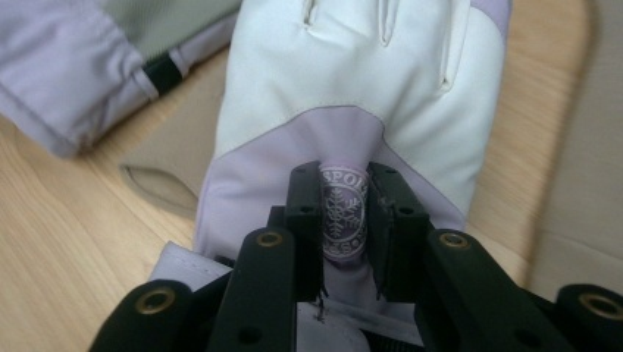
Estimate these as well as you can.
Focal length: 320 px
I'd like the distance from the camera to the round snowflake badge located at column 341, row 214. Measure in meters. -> About 0.090 meters from the camera.
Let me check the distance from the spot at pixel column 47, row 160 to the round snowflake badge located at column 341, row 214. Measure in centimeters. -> They're about 16.7 centimeters apart.
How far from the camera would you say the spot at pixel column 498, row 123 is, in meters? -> About 0.161 meters.
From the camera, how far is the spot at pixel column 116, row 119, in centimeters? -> I'd say 16.3 centimeters.
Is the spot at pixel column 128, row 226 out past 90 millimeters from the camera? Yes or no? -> Yes
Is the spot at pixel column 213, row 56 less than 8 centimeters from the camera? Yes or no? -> No
